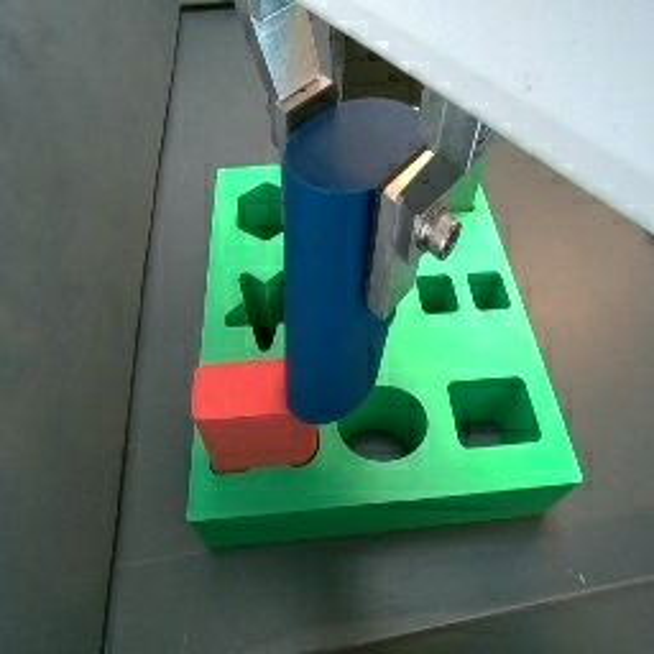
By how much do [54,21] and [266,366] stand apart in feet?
1.20

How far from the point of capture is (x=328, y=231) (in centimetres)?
11.6

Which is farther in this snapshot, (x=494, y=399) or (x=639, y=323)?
(x=639, y=323)

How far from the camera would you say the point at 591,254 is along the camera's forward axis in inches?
14.92

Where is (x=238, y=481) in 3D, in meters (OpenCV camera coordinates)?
(-0.046, 0.066, 0.230)

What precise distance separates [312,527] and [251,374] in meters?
0.09

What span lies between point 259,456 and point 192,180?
280mm

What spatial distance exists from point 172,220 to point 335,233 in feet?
1.05

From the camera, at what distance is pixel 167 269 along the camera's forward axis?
36.6 cm

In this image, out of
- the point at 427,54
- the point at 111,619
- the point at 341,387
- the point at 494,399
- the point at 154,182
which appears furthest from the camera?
the point at 154,182

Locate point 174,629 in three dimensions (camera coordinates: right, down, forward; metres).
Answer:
(-0.087, 0.136, 0.240)

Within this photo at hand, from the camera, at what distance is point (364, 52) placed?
1.420 feet

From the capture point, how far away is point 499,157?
1.453ft

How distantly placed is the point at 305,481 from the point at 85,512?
0.466 ft

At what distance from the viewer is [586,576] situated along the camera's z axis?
0.833 feet

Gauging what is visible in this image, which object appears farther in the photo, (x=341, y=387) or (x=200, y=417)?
(x=200, y=417)

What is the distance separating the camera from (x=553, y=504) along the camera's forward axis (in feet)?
0.84

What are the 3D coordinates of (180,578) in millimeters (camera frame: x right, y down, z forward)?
(-88, 118, 252)

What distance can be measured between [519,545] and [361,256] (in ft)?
0.72

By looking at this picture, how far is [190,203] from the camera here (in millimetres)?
406

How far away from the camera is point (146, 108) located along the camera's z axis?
17.27 inches

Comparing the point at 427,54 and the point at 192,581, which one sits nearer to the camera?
the point at 427,54

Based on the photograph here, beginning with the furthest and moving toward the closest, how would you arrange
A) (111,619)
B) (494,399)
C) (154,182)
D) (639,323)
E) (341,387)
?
(154,182)
(639,323)
(494,399)
(111,619)
(341,387)
